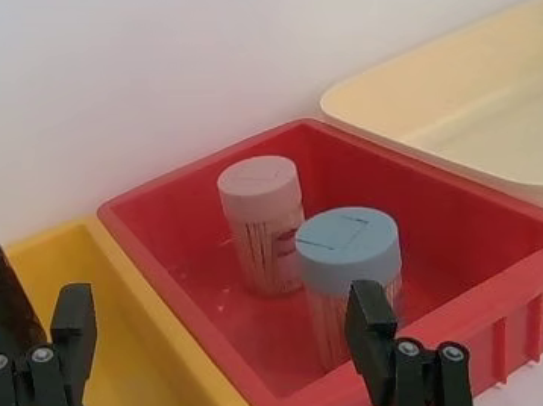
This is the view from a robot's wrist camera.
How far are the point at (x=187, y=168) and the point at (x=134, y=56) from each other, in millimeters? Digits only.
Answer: 91
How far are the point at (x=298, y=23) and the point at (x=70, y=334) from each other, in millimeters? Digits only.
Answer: 404
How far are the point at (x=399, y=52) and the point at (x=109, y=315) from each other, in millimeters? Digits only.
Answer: 356
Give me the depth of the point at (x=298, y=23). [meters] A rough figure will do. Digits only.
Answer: 0.51
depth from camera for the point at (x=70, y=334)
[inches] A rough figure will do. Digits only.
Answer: 6
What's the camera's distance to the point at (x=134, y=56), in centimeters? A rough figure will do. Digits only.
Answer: 44
